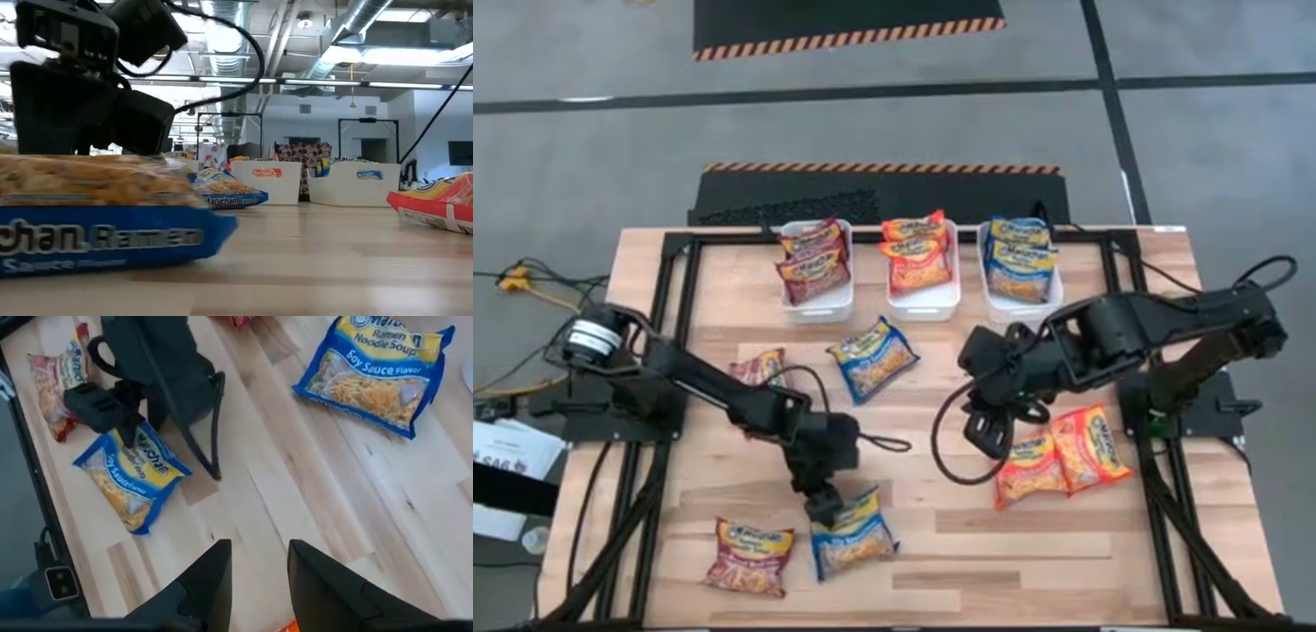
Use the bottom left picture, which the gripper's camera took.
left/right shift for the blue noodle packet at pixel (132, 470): 13 centimeters left.
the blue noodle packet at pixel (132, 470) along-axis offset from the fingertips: 29 centimeters.
